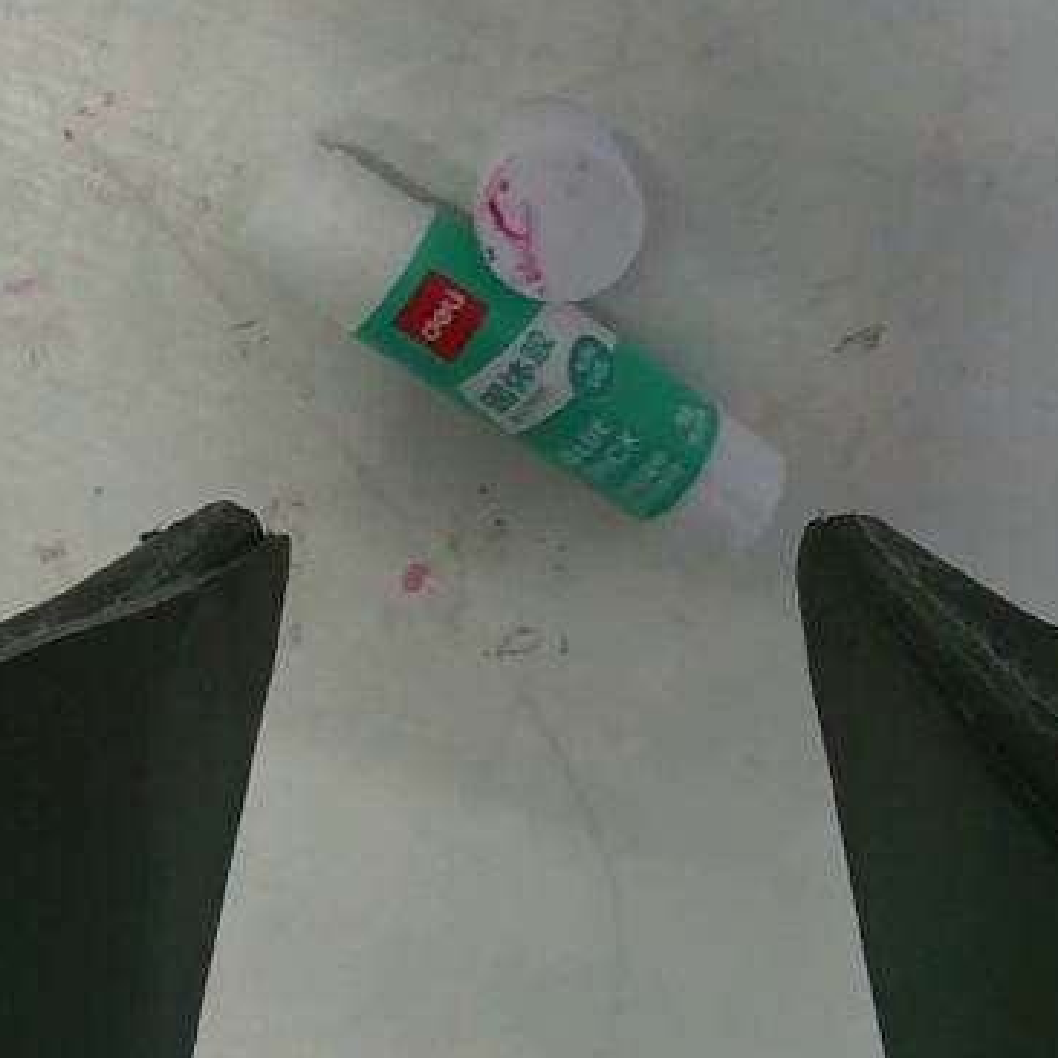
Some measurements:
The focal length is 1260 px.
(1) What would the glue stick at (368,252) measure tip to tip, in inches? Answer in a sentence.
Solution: Lengthwise, the glue stick at (368,252) comes in at around 3.1 inches.
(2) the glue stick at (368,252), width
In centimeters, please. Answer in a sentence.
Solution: The span of the glue stick at (368,252) from edge to edge is 1.6 centimeters.
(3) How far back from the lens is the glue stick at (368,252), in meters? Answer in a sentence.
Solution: Along the camera's viewing axis, the glue stick at (368,252) is 0.152 meters out.
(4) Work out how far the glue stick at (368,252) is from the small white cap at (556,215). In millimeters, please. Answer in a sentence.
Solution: The distance separating the glue stick at (368,252) and the small white cap at (556,215) is roughly 24 millimeters.
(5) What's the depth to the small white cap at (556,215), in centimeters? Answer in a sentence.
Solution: The small white cap at (556,215) sits 14.7 centimeters from the camera.
